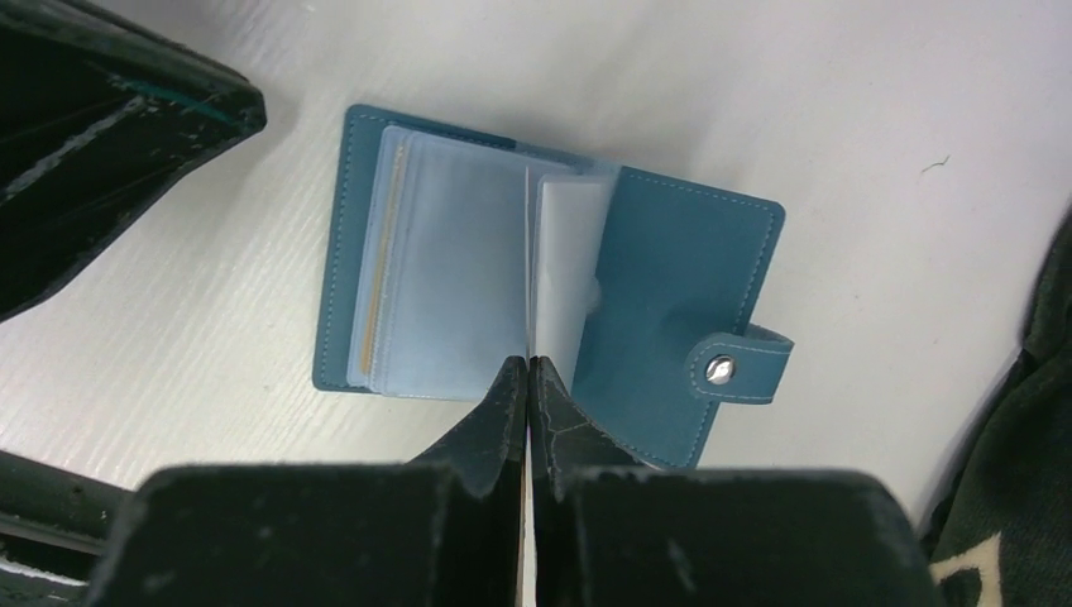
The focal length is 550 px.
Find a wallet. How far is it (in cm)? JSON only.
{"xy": [518, 249], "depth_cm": 18.8}
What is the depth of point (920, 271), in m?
0.287
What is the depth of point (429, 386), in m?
0.196
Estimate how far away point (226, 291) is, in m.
0.184
